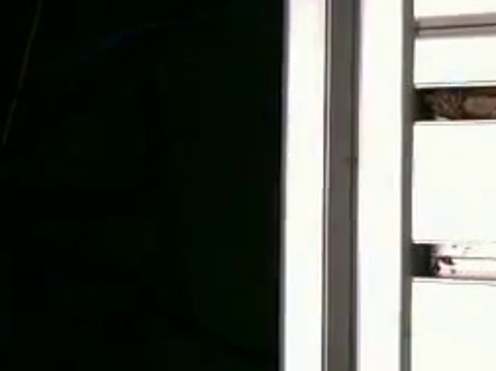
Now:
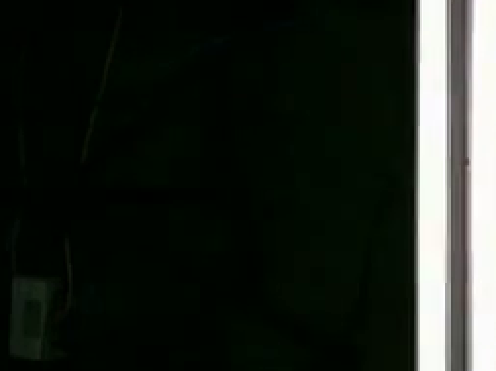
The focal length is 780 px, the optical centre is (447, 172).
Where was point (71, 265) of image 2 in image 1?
out of view
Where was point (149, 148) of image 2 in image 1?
[72, 146]
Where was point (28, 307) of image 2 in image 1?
out of view
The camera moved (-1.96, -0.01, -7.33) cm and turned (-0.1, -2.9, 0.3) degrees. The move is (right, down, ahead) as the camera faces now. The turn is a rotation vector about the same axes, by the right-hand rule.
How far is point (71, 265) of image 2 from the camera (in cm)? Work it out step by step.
In image 1: out of view, so can't triangulate
Estimated depth ≈ 130.8 cm
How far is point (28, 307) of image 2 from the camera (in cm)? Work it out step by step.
In image 1: out of view, so can't triangulate
Estimated depth ≈ 134.3 cm
